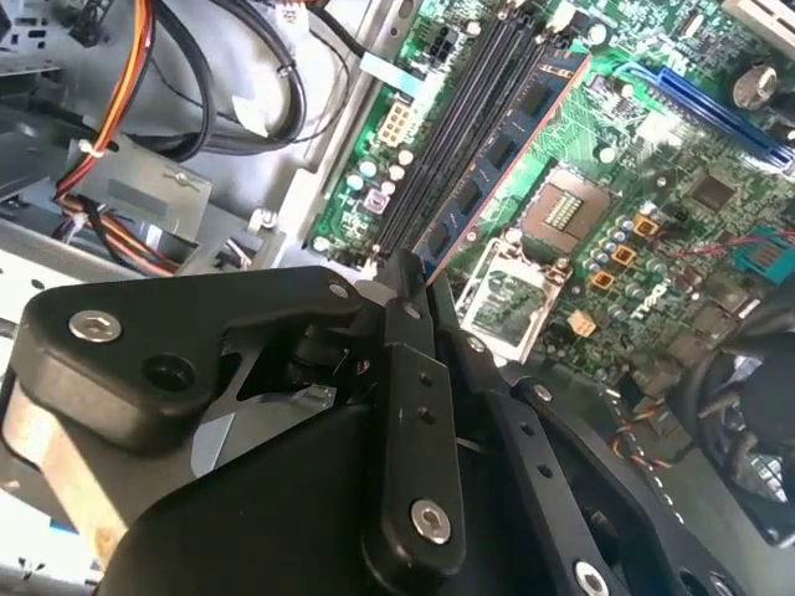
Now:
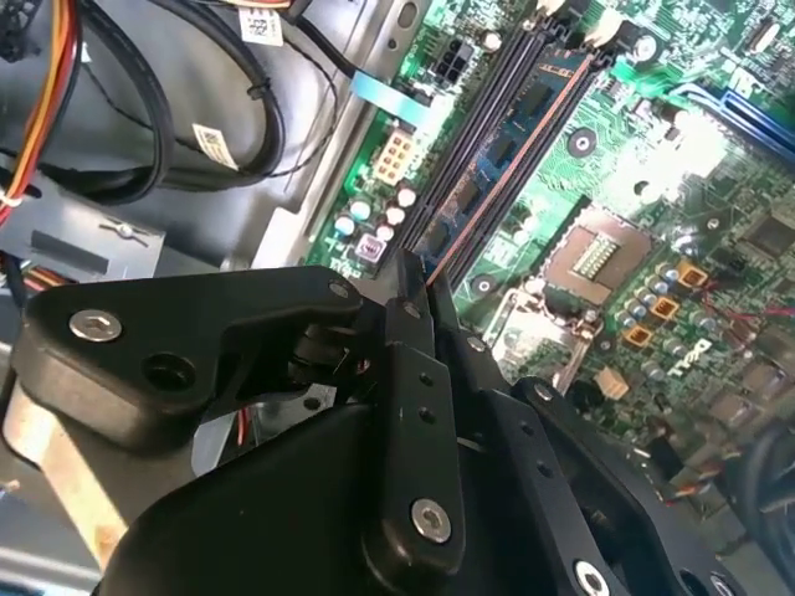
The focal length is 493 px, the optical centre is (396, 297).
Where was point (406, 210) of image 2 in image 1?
[406, 168]
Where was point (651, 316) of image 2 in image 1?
[613, 262]
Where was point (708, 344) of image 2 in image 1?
[664, 289]
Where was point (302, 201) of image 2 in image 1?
[319, 164]
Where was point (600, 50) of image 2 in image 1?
[559, 35]
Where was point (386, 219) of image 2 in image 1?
[389, 175]
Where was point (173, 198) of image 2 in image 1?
[215, 160]
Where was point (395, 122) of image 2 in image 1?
[396, 94]
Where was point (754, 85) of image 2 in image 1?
[687, 64]
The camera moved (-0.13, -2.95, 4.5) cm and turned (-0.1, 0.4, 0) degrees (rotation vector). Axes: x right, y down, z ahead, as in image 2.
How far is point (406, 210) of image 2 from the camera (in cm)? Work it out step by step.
In image 1: (406, 168)
Lens distortion: small
With the camera's turn undone = (406, 168) rotated by (0.1, -0.4, 0) degrees = (403, 167)
Parallax in y = 167 - 210 = -43 px
Pixels from centre = 167 - 297 = -130 px
Depth = (focal length * move down - pixels from centre * move ahead) / parallax = (493 * (-2.95) - (-130) * 4.5) / (-43) = (-1454.35 - (-585)) / (-43) = -869.35 / (-43) = 20.2 cm
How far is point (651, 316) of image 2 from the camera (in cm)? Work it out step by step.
In image 1: (613, 262)
Lens distortion: small
With the camera's turn undone = (613, 262) rotated by (0.1, -0.4, 0) degrees = (609, 261)
Parallax in y = 261 - 316 = -55 px
Pixels from centre = 261 - 297 = -36 px
Depth = (focal length * move down - pixels from centre * move ahead) / parallax = (493 * (-2.95) - (-36) * 4.5) / (-55) = (-1454.35 - (-162)) / (-55) = -1292.35 / (-55) = 23.5 cm
